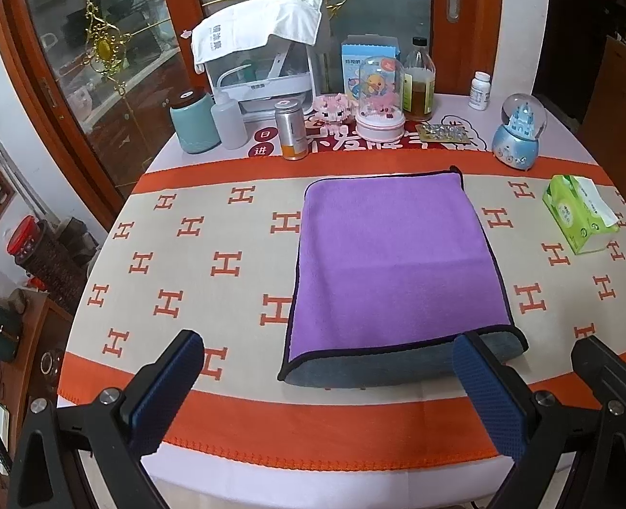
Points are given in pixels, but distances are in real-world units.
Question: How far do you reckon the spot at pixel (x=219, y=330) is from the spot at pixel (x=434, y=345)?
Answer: 26.6 centimeters

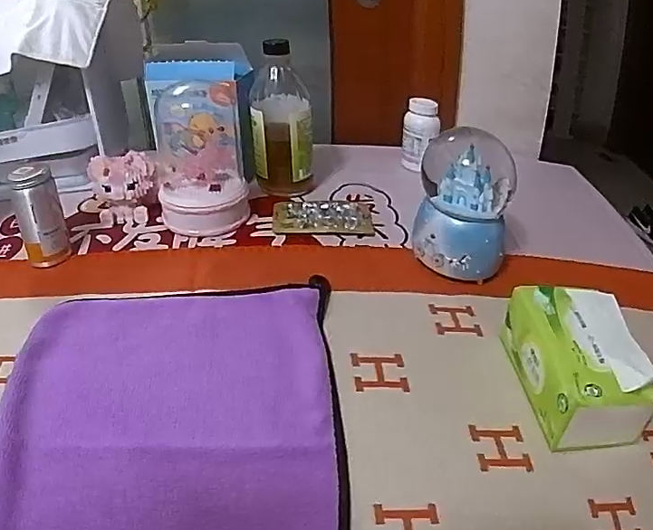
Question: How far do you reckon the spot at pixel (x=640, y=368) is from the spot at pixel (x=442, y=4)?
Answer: 58.0 centimeters

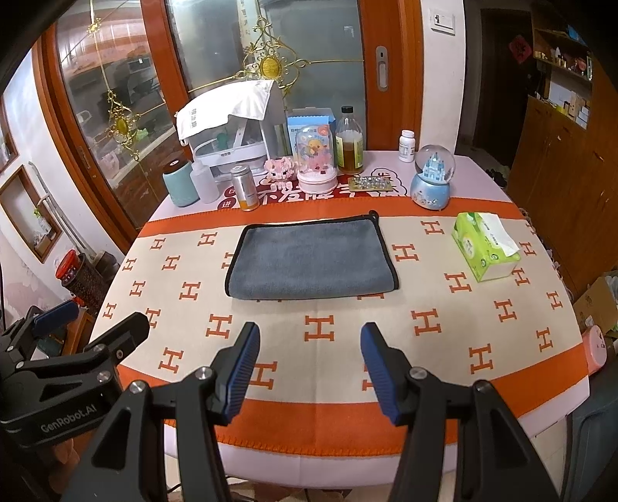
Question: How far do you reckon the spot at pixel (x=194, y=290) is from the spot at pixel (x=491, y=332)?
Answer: 56.4 centimeters

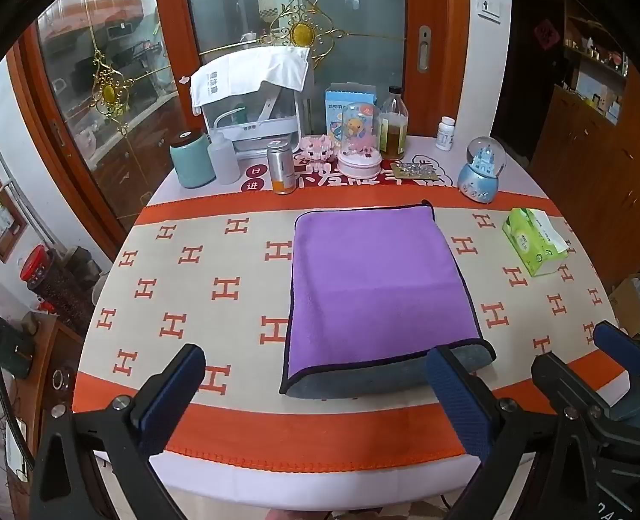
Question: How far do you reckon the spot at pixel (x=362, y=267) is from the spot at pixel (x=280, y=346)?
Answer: 17.9 centimeters

